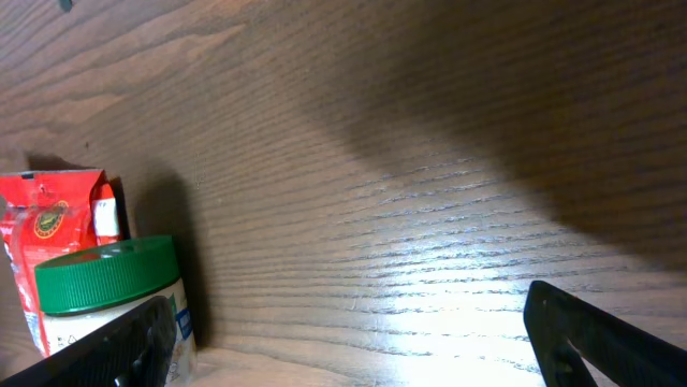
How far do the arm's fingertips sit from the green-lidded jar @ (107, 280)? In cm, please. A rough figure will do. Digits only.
14
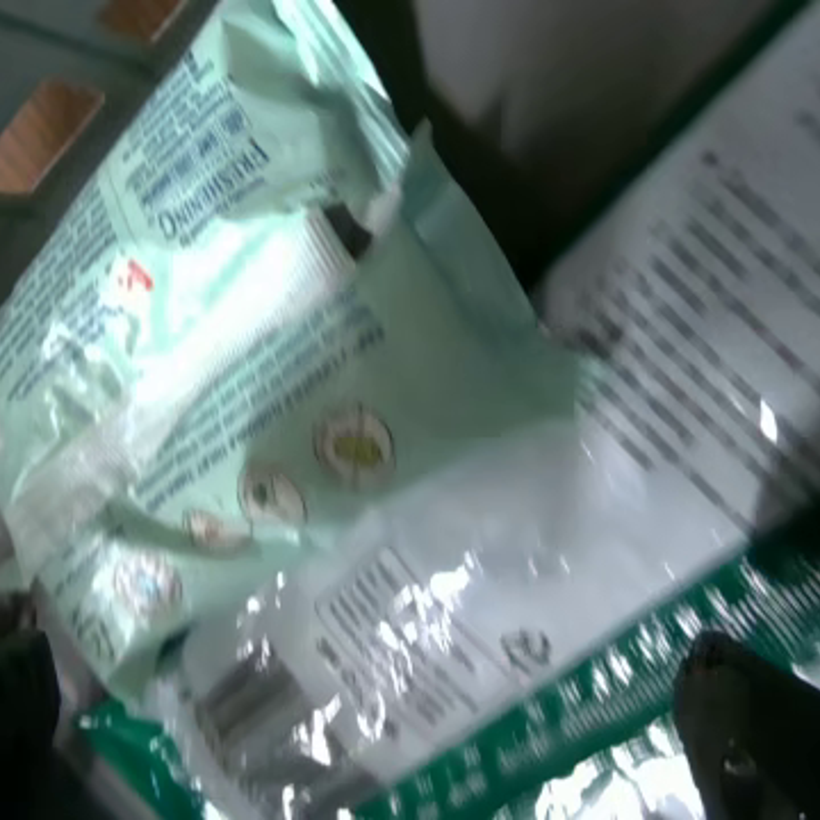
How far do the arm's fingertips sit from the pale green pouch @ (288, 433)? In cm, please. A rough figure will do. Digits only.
4
